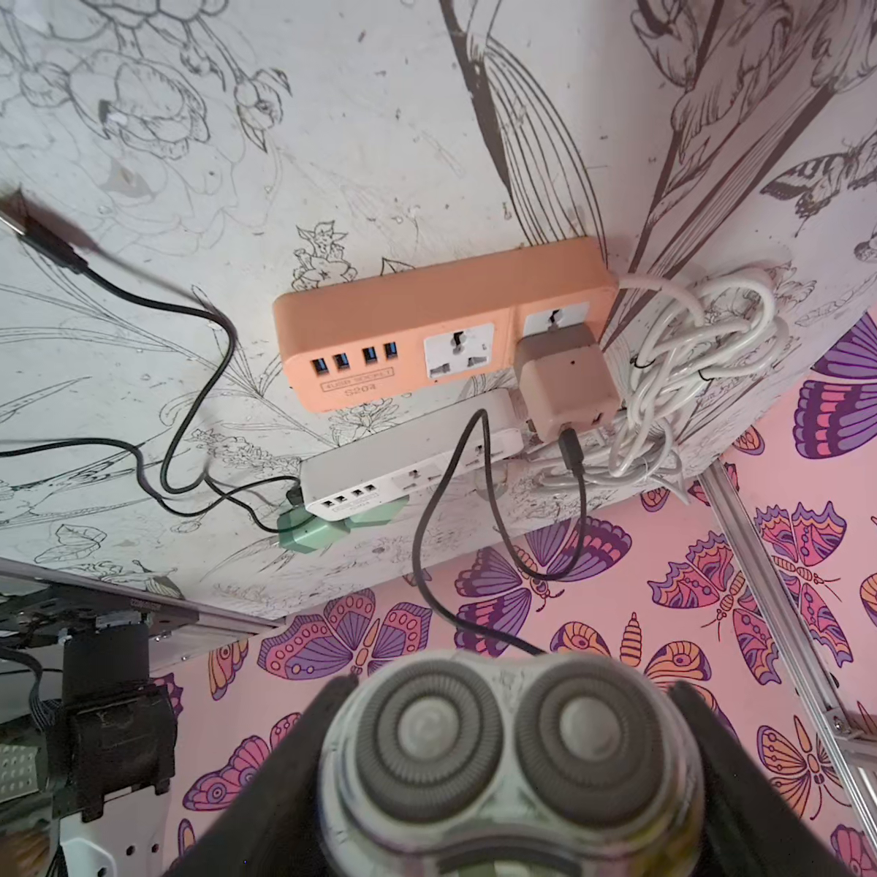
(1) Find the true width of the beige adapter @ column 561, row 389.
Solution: roughly 45 mm
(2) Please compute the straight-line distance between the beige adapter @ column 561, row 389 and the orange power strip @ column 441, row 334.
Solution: That's roughly 62 mm.
